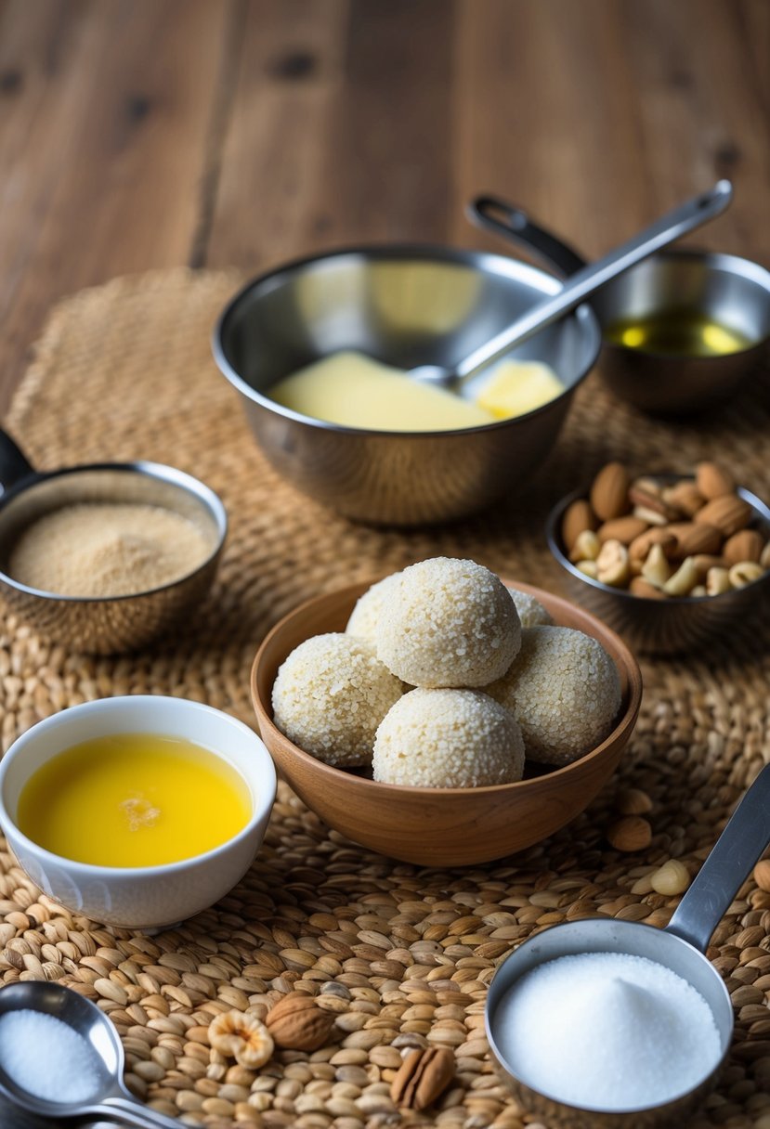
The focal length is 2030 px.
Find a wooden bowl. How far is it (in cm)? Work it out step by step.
Location: (440, 810)
Opposite edges: (261, 735), (606, 779)
Size in pixels = sqrt((606 - 261)^2 + (779 - 735)^2) = 348 px
Real size: about 11.4 cm
Depth = focal length * real size / size in pixels = 2030 * 11.4 / 348 = 66.5 cm
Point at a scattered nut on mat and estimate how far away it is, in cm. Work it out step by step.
Location: (299, 1023)
Opposite edges: (267, 1014), (330, 1032)
Size in pixels = sqrt((330 - 267)^2 + (1032 - 1014)^2) = 66 px
Real size: about 2.0 cm
Depth = focal length * real size / size in pixels = 2030 * 2.0 / 66 = 61.5 cm
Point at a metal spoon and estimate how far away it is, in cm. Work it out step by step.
Location: (585, 285)
Opposite edges: (415, 380), (732, 188)
Size in pixels = sqrt((732 - 415)^2 + (380 - 188)^2) = 371 px
Real size: about 15.9 cm
Depth = focal length * real size / size in pixels = 2030 * 15.9 / 371 = 87.0 cm
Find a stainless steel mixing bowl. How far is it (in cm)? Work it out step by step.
Location: (405, 338)
Opposite edges: (215, 355), (575, 388)
Size in pixels = sqrt((575 - 215)^2 + (388 - 355)^2) = 362 px
Real size: about 16.1 cm
Depth = focal length * real size / size in pixels = 2030 * 16.1 / 362 = 90.3 cm
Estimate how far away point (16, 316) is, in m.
1.03
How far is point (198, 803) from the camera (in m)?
0.68
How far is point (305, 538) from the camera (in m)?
0.87
